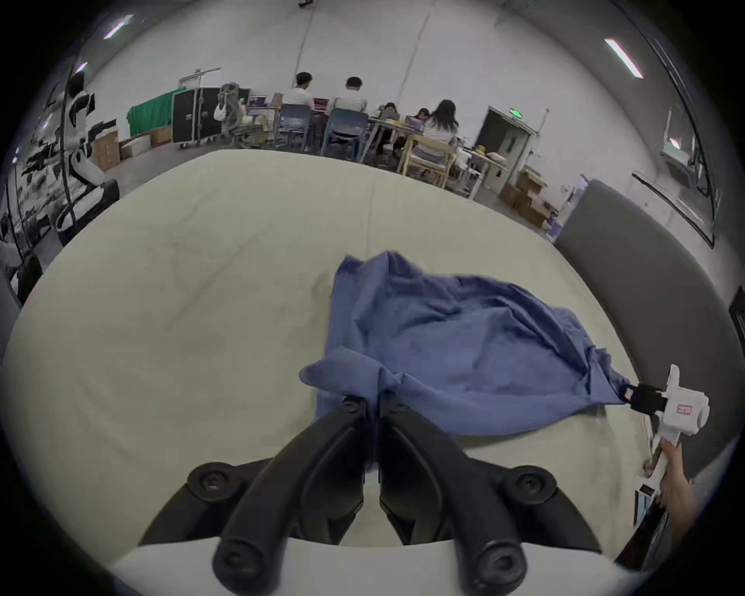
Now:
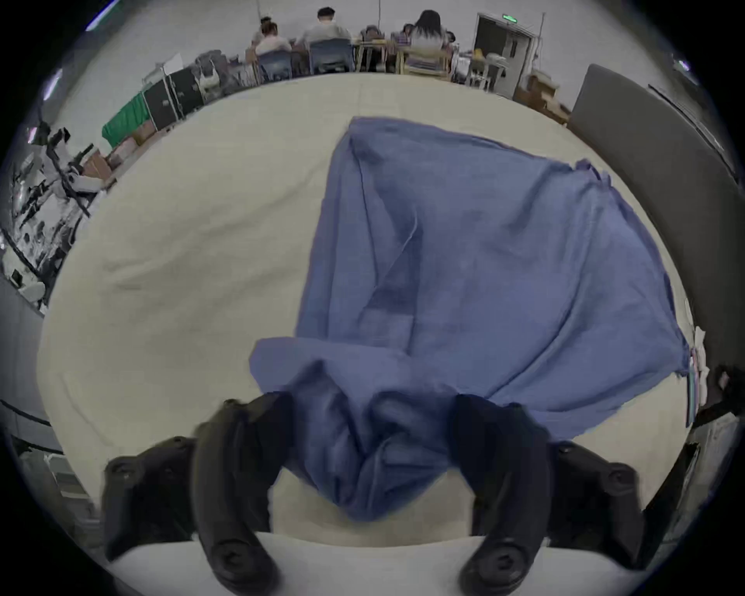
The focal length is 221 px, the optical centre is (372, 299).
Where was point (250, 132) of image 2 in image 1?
[246, 265]
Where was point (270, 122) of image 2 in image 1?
[268, 255]
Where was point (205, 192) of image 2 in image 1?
[198, 362]
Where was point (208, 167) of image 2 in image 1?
[200, 313]
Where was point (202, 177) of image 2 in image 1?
[193, 329]
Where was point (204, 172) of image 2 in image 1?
[195, 318]
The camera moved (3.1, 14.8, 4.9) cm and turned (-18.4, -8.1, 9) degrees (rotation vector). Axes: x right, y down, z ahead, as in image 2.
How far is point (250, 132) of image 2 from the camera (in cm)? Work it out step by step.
In image 1: (246, 265)
Lens distortion: too large to triangulate
Depth ≈ 25.3 cm
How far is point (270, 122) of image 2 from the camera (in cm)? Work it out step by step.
In image 1: (268, 255)
Lens distortion: too large to triangulate
Depth ≈ 26.9 cm
